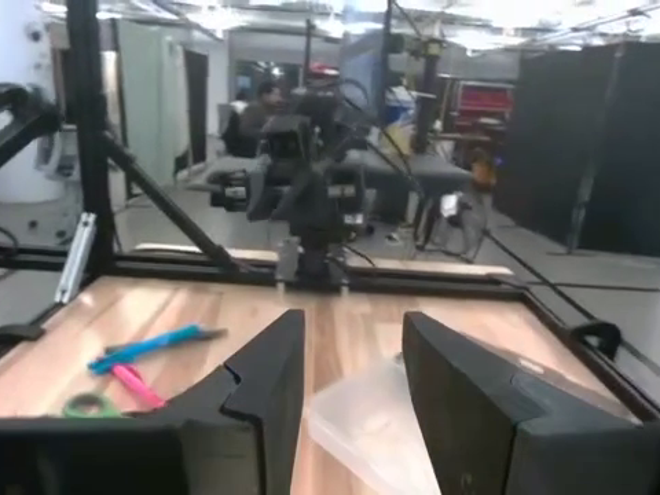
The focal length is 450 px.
(1) What is the Euclidean distance between the spot at pixel (638, 289) and the spot at pixel (19, 201), in feet?
Solution: 17.1
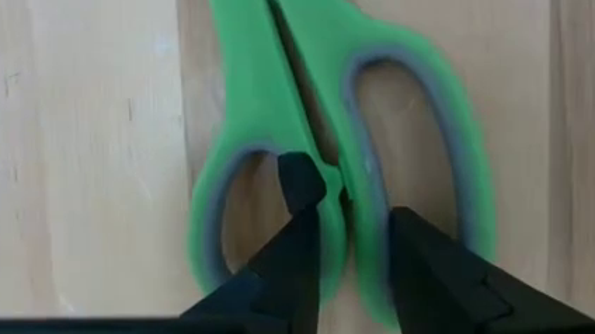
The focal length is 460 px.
(2) What is the Euclidean distance between the spot at pixel (128, 223) and the spot at pixel (48, 246), in feet?
Solution: 0.1
